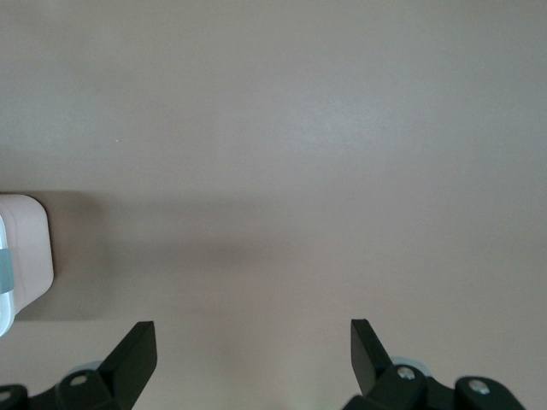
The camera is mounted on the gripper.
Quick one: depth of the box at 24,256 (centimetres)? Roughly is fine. 53 centimetres
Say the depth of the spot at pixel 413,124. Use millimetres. 576 millimetres
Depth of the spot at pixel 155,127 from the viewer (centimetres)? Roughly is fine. 59 centimetres
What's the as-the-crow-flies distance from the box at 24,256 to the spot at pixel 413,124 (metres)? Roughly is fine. 0.69 metres
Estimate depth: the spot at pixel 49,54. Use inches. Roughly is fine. 23 inches
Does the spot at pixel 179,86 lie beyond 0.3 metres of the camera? Yes
